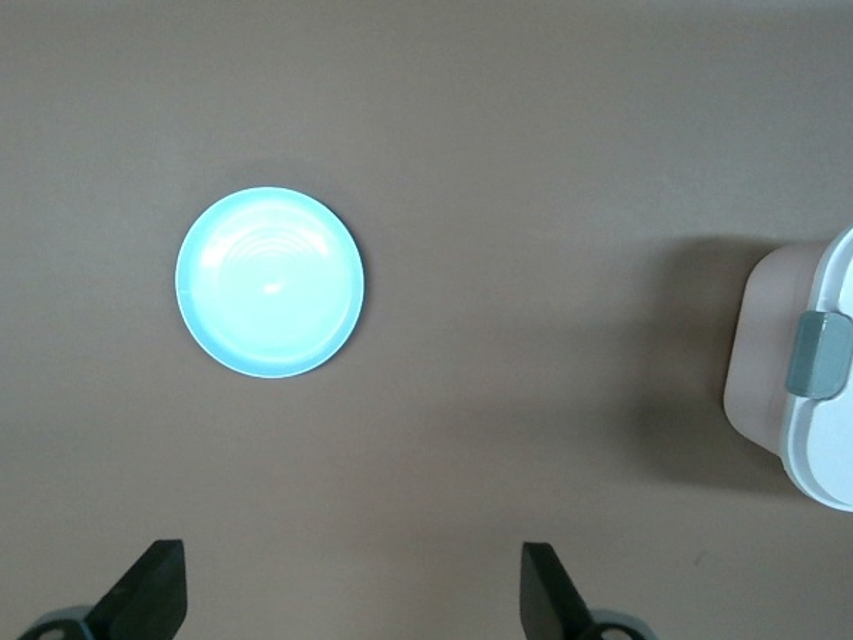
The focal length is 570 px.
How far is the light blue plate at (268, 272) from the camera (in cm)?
55.8
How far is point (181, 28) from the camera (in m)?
0.544
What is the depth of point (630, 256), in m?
0.565
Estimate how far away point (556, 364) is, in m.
0.582
